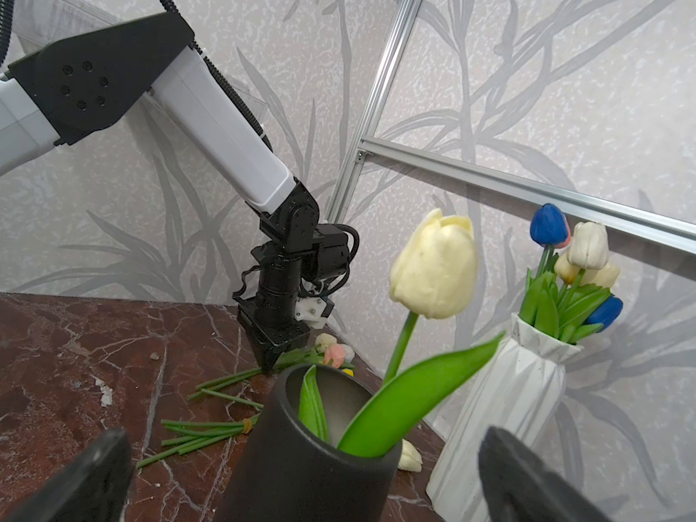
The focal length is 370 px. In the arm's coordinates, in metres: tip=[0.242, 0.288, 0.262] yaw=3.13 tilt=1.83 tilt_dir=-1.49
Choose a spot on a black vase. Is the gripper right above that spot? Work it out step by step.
Black vase: at (301, 483)
Where the gripper would land: below the picture
Offset right in the picture: about 0.024 m
Offset up in the picture: about 0.060 m
Picture right, in the arm's axes = (cos(yaw), sin(yaw)) = (cos(3.13), sin(3.13)) = (-1.000, 0.012)
Picture up, in the arm's axes = (-sin(yaw), cos(yaw)) = (-0.012, -1.000)
Move = offset right * picture right + offset up * picture up = 0.024 * (-1.000, 0.012) + 0.060 * (-0.012, -1.000) = (-0.025, -0.060) m
Goal = tip + move = (0.242, 0.288) + (-0.025, -0.060) = (0.217, 0.228) m
Distance to move = sqrt((-0.025)^2 + (-0.060)^2) = 0.065 m
Lined up (within 0.02 m)? 0.065 >= 0.02, so no
